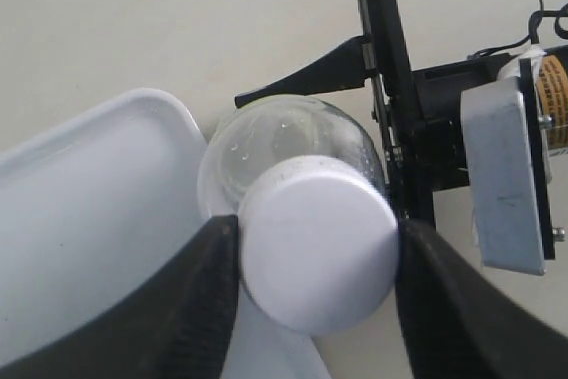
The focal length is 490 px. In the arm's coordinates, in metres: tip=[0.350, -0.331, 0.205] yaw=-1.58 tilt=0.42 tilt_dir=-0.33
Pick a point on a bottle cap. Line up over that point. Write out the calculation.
Bottle cap: at (318, 245)
Spot straight below the gripper: (276, 181)
Gap right in the picture ~ -0.004 m
Gap up in the picture ~ 0.007 m (measured in the arm's xy plane; from this camera angle, the point appears below the landing spot)
Picture right, in the arm's axes = (cos(yaw), sin(yaw)) = (cos(-1.58), sin(-1.58)) = (-0.009, -1.000)
Picture up, in the arm's axes = (-sin(yaw), cos(yaw)) = (1.000, -0.009)
Move = gap right * picture right + gap up * picture up = -0.004 * (-0.009, -1.000) + 0.007 * (1.000, -0.009) = (0.007, 0.004) m
New position = tip + move = (0.350, -0.331) + (0.007, 0.004) = (0.357, -0.327) m
Distance to move = sqrt(0.007**2 + 0.004**2) = 0.008 m
Lined up before moving (within 0.02 m)? 0.008 < 0.02, so yes
